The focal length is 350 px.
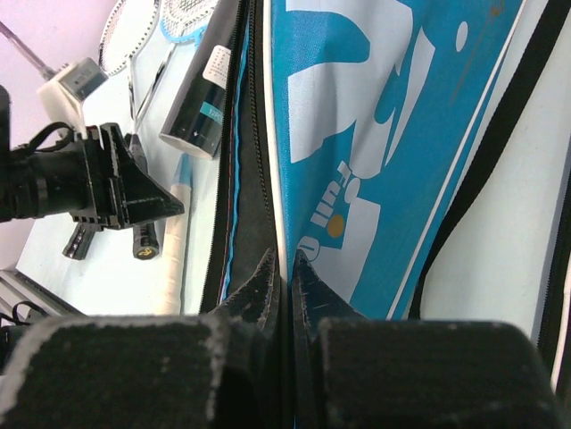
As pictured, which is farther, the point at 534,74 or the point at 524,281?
the point at 534,74

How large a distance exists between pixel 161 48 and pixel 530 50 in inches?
21.63

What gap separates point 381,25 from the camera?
15.6cm

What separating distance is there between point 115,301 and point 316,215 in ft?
1.347

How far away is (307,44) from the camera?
0.411 feet

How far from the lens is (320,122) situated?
13.3 cm

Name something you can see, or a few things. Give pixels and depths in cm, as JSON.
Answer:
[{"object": "blue cover", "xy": [357, 134], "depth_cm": 15.8}]

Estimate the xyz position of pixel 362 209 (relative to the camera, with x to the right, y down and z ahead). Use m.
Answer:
(0.036, -0.004, 0.173)

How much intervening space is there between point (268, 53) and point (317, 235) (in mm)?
73

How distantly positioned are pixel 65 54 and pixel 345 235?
0.820 metres

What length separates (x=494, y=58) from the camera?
0.833 feet

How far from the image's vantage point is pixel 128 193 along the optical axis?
34.4cm

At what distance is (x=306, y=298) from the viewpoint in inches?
3.56

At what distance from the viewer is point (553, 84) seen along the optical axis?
24.8 centimetres

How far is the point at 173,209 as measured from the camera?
388mm

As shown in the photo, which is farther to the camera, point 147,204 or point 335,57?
point 147,204

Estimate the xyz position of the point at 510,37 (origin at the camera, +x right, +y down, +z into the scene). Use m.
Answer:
(0.170, -0.138, 0.265)
